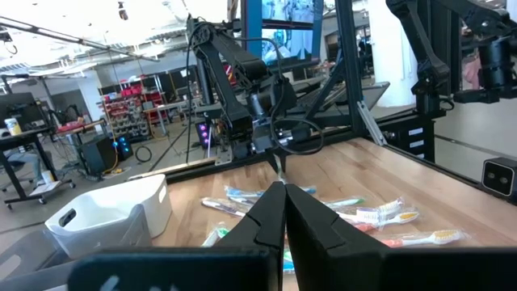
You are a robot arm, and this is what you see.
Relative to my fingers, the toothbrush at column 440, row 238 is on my right.
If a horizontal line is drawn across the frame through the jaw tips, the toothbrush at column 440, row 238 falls below it.
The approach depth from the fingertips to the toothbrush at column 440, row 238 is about 0.164 metres.
